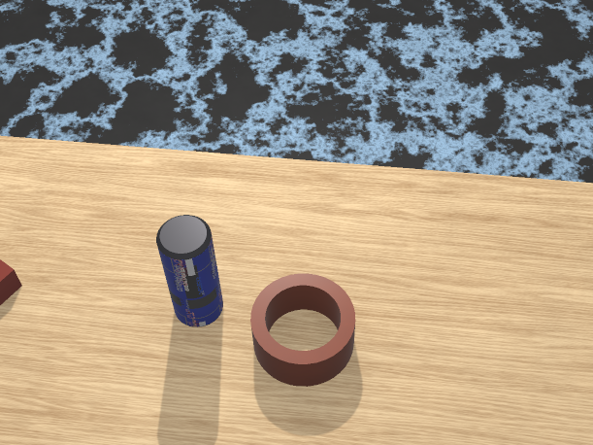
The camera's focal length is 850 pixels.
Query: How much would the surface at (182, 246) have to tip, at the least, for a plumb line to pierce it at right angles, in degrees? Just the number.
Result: 0
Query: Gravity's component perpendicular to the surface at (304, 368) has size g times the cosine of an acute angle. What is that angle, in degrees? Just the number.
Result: 89
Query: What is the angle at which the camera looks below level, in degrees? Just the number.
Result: 53
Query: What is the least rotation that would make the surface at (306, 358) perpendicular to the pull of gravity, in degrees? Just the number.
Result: 0
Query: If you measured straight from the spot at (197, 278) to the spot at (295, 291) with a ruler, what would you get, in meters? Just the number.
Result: 0.112
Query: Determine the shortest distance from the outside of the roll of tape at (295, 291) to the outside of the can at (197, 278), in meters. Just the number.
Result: 0.041
